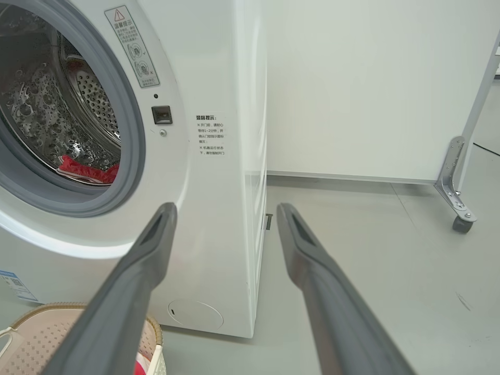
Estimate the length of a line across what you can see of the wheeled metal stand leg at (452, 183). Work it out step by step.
Actual size: about 23.8 cm
Opposite edges: (448, 150), (460, 231)
Size in the image = sqrt((460 - 448)^2 + (231 - 150)^2) = 82 px
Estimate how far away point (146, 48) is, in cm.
24.9
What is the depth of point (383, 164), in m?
0.807
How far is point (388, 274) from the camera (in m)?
0.608
